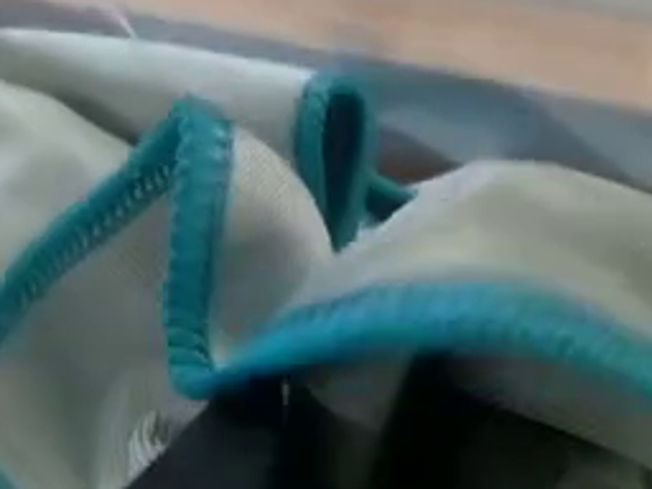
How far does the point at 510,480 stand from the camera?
0.07 metres

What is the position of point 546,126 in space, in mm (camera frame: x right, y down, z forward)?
(53, -29, 208)

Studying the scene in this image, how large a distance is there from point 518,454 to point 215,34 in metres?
0.17

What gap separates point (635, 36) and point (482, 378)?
153mm

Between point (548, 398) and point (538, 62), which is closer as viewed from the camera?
point (548, 398)

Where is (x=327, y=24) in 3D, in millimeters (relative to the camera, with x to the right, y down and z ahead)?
(0, -58, 221)

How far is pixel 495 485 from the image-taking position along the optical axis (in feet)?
0.24

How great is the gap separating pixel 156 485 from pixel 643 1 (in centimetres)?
18.7

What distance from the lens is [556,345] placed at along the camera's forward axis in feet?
0.26

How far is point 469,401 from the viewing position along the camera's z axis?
9.1 cm

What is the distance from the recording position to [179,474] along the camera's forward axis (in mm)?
71

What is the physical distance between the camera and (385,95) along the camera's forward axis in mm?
215

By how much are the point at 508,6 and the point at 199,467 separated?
173 millimetres

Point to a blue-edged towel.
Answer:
(457, 304)

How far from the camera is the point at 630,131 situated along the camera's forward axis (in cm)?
20.5

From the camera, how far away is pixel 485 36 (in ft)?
0.70
